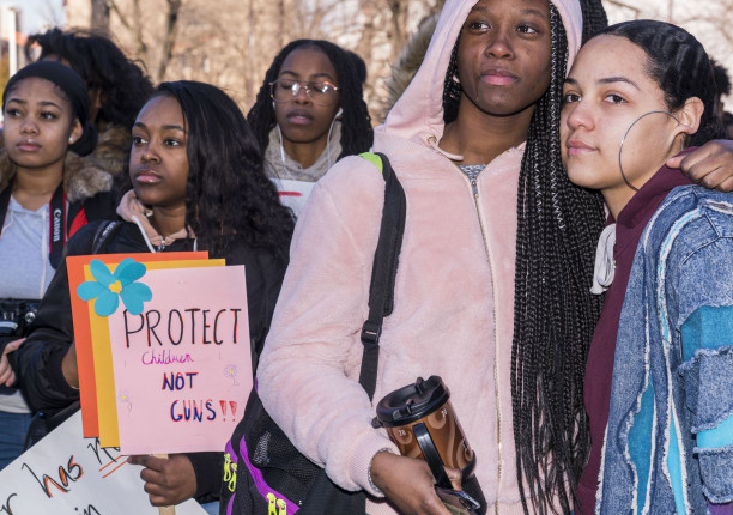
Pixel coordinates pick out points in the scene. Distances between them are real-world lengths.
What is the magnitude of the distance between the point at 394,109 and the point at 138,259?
3.52ft

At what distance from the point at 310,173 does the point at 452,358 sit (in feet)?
9.86

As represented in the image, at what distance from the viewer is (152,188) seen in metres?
3.49

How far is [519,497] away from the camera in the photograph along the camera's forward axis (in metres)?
2.46

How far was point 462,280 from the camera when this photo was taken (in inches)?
97.3

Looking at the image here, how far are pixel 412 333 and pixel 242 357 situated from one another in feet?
3.19

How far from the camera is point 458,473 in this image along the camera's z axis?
2.07 meters

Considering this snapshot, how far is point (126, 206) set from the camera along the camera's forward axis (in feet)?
11.8

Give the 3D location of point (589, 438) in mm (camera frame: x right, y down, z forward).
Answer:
(584, 474, 2544)

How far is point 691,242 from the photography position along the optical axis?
6.20 ft

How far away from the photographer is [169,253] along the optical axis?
3272 millimetres

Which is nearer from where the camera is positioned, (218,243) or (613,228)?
(613,228)

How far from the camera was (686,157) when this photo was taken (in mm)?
2089

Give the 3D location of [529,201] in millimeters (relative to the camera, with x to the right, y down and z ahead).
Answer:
(437, -149, 2599)

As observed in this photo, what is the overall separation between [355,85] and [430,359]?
3.34m

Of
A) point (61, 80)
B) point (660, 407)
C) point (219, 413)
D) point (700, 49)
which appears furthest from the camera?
point (61, 80)

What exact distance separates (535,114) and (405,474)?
3.72 feet

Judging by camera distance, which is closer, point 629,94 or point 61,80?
point 629,94

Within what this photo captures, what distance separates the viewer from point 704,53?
234 cm

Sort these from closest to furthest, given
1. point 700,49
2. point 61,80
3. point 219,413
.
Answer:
point 700,49
point 219,413
point 61,80

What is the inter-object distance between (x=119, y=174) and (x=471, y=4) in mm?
2410

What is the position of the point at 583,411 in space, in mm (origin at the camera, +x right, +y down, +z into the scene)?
(566, 401, 2534)
